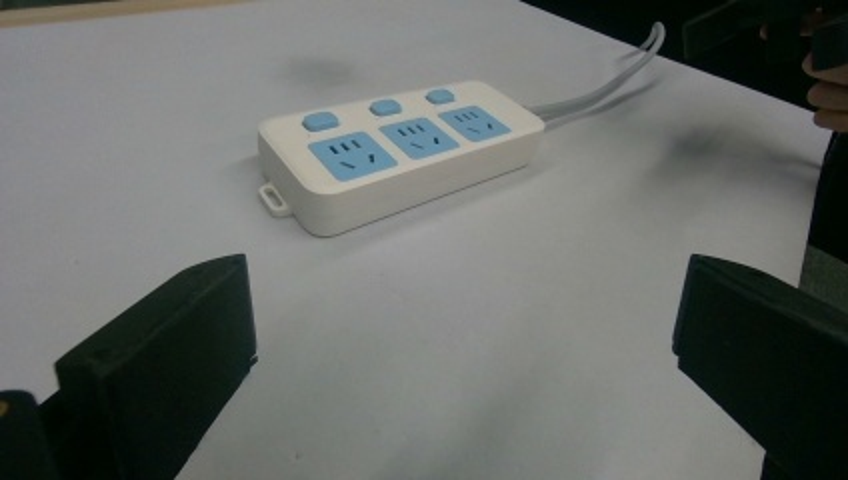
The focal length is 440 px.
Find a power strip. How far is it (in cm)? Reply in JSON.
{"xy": [401, 155], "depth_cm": 22.7}
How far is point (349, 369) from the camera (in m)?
0.168
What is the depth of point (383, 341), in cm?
17.9
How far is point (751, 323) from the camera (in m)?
0.070
